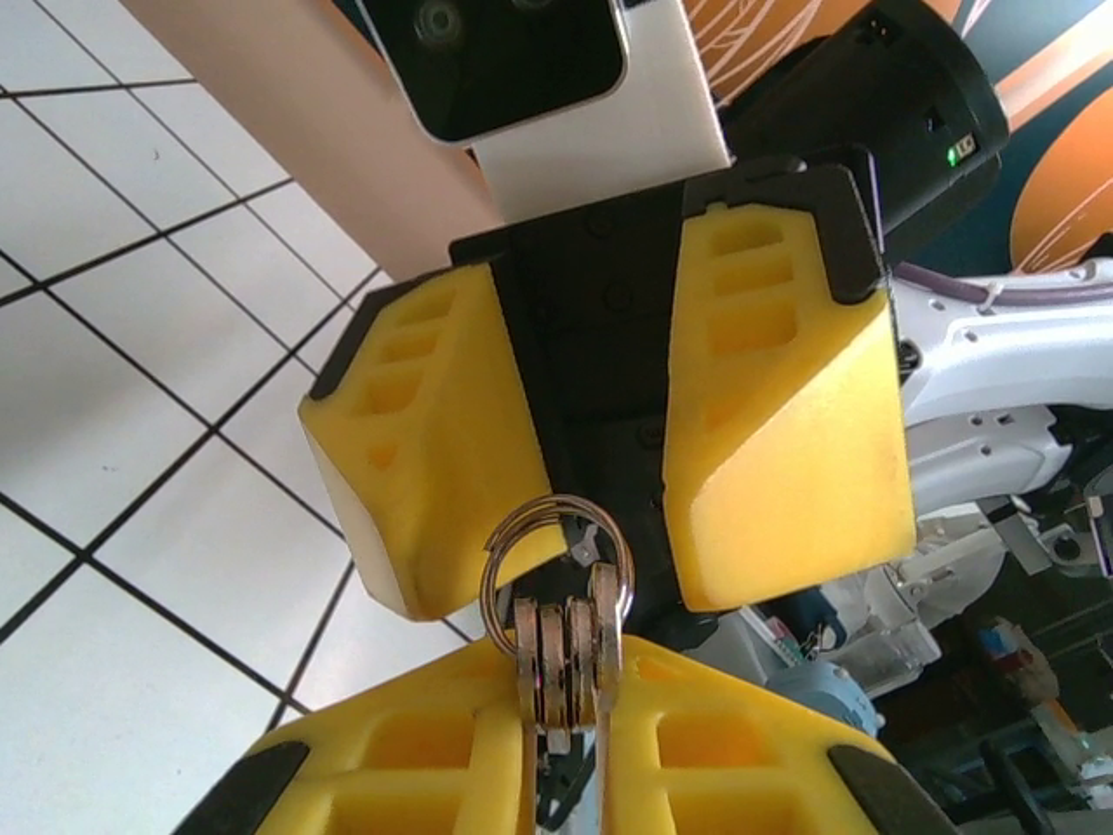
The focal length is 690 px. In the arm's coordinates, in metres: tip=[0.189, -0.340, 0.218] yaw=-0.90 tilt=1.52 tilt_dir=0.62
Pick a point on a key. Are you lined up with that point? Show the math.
Key: at (562, 647)
Spot straight below the gripper: (563, 672)
Offset right in the picture: about -0.016 m
Offset up in the picture: about -0.015 m (as if seen from straight overhead; perspective puts the point's pixel above the landing spot)
Picture right, in the arm's axes = (cos(yaw), sin(yaw)) = (cos(-0.90), sin(-0.90)) = (0.622, -0.783)
Picture up, in the arm's axes = (-sin(yaw), cos(yaw)) = (0.783, 0.622)
Move = offset right * picture right + offset up * picture up = -0.016 * (0.622, -0.783) + (-0.015) * (0.783, 0.622) = (-0.022, 0.003) m
New position = tip + move = (0.189, -0.340) + (-0.022, 0.003) = (0.167, -0.337) m
Length of the move = sqrt((-0.022)^2 + 0.003^2) = 0.022 m
Lined up (within 0.02 m)? 0.022 >= 0.02, so no
